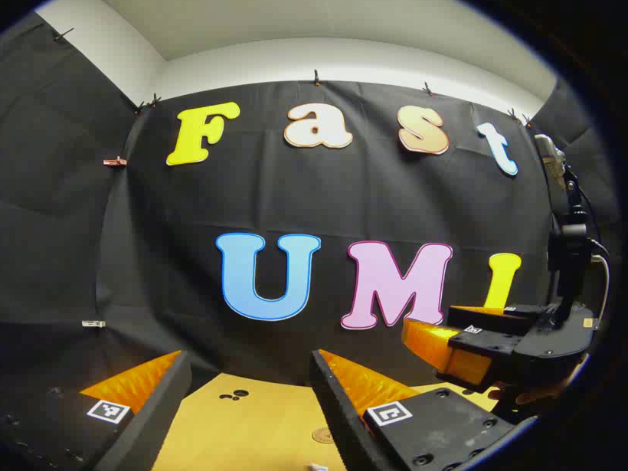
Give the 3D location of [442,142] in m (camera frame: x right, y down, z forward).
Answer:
(0.524, -0.402, 0.806)

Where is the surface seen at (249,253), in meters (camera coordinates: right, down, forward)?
(-0.204, 0.066, 0.755)

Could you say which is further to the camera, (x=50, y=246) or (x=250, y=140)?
(x=250, y=140)

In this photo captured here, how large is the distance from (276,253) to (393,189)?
1.486ft

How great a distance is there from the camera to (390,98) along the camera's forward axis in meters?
0.862

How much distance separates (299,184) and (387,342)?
0.667m

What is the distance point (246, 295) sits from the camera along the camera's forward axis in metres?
0.742

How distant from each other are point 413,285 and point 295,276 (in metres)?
0.386

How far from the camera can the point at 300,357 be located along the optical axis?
751 mm

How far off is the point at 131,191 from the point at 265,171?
57.2 centimetres

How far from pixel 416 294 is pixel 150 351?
0.937 m

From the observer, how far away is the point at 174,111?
0.893 m

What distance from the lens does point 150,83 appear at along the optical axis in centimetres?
99.2

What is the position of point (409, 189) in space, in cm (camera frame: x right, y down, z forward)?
(33.1, -17.5, 78.4)

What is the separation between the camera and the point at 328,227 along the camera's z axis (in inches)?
30.28

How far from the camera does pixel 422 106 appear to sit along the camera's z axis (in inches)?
33.48

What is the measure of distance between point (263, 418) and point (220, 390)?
0.205 metres

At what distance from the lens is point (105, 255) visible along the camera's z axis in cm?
64.4

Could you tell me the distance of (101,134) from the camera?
24.88 inches

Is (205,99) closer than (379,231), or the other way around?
(379,231)
